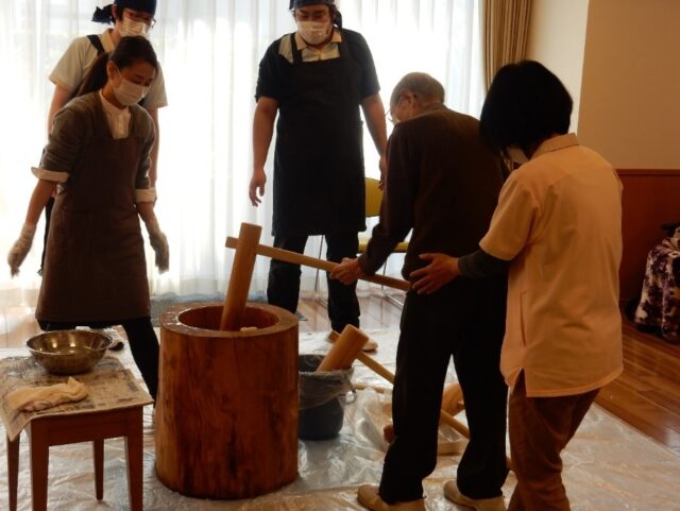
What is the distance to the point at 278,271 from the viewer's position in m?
3.04

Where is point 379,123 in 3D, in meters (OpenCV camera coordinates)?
(0.16, -0.54, 3.18)

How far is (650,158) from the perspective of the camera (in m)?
4.43

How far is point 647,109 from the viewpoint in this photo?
4379mm

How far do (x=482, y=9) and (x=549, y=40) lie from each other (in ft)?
1.40

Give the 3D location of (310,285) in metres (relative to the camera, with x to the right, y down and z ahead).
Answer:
(-0.17, 0.17, 4.52)

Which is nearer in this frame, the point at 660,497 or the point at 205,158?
the point at 660,497

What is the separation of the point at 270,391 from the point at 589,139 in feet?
9.65

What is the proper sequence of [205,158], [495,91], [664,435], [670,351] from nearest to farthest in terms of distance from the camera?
[495,91]
[664,435]
[670,351]
[205,158]

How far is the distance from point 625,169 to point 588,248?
3.15m

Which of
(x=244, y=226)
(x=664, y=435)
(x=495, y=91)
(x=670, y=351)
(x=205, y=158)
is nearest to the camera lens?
(x=495, y=91)

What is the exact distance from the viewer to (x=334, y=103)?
2986 millimetres

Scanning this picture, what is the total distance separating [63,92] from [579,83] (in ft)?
8.94

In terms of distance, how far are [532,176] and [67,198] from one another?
51.7 inches

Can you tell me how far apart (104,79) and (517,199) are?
1327 mm

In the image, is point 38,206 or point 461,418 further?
point 461,418

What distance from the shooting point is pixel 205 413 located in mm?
1950

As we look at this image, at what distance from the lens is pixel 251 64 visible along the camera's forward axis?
13.9 feet

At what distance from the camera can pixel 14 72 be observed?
387 cm

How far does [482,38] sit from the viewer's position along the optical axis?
4.57 m

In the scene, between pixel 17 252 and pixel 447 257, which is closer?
pixel 447 257

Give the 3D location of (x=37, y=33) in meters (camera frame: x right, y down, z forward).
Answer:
(-1.50, -1.10, 3.86)

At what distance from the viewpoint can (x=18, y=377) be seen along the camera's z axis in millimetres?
1767
